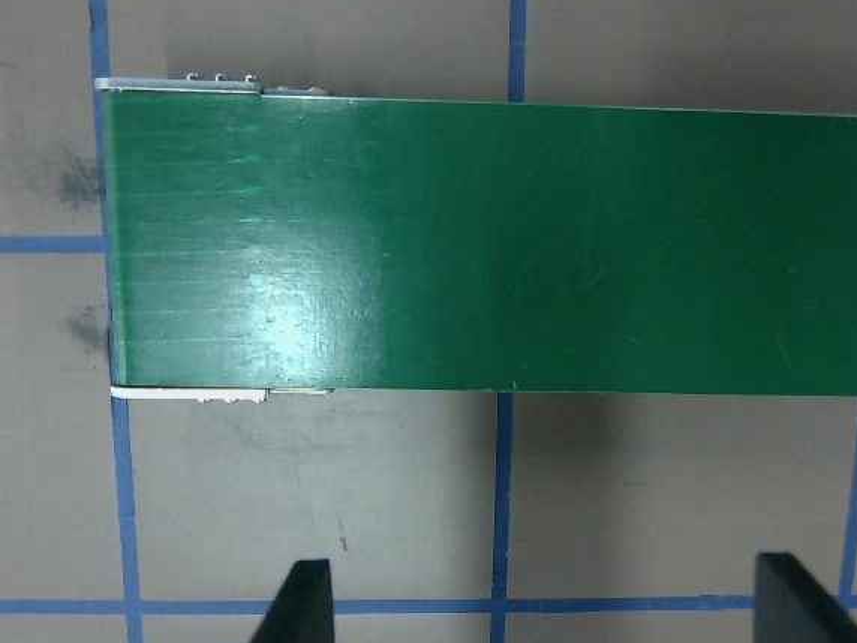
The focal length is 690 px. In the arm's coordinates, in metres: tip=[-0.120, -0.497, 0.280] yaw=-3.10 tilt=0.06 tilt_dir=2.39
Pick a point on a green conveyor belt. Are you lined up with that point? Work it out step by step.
Green conveyor belt: at (304, 242)
Where the gripper would land: (490, 371)
Gap right in the image ≈ -0.095 m
Gap up in the image ≈ 0.069 m
Image right, in the arm's axes = (cos(yaw), sin(yaw)) = (cos(-3.10), sin(-3.10)) = (-0.999, -0.042)
Image up, in the arm's axes = (-sin(yaw), cos(yaw)) = (0.042, -0.999)
Move = gap right × image right + gap up × image up = -0.095 × (-0.999, -0.042) + 0.069 × (0.042, -0.999) = (0.098, -0.065) m
Target = tip + move = (-0.120, -0.497) + (0.098, -0.065) = (-0.022, -0.562) m
Length of the move = √(0.098² + (-0.065)²) = 0.118 m
Lined up (within 0.02 m)? 0.118 ≥ 0.02, so no
